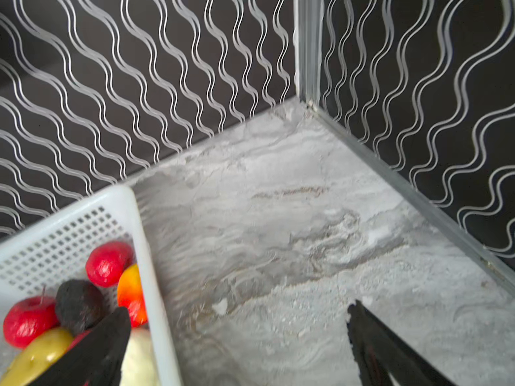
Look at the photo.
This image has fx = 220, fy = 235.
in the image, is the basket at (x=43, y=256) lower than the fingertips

no

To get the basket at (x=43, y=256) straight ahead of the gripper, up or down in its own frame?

down

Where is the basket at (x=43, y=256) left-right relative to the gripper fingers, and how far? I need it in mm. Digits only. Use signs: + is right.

-275

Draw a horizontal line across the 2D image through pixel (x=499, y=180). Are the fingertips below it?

yes

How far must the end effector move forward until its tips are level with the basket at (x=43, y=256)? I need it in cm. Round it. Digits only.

18

